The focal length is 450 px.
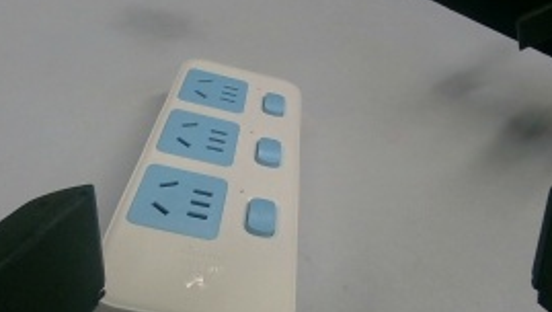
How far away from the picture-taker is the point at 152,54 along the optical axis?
0.313m

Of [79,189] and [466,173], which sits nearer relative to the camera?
[79,189]

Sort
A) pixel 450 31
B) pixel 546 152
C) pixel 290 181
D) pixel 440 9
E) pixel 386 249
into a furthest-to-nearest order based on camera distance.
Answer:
pixel 440 9 → pixel 450 31 → pixel 546 152 → pixel 386 249 → pixel 290 181

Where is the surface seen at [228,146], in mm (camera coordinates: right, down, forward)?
(-22, -4, 211)

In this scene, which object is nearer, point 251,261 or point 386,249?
point 251,261

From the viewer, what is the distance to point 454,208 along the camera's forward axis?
26.4cm

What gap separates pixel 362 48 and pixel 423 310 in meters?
0.266

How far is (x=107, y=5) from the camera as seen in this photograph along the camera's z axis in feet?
1.148

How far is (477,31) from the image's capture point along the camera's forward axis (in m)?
0.520

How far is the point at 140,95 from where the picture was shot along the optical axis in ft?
0.899

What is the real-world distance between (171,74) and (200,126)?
0.319ft

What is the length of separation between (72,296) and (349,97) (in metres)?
0.280

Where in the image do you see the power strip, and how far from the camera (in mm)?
[206, 202], 180 mm

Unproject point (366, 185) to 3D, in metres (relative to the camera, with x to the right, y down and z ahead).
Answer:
(0.053, 0.018, 0.260)

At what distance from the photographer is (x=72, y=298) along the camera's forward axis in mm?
78

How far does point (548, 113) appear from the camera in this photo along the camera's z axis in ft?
1.316

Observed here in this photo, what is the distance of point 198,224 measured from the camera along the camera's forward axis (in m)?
0.171

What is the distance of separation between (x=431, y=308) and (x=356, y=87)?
0.628 feet
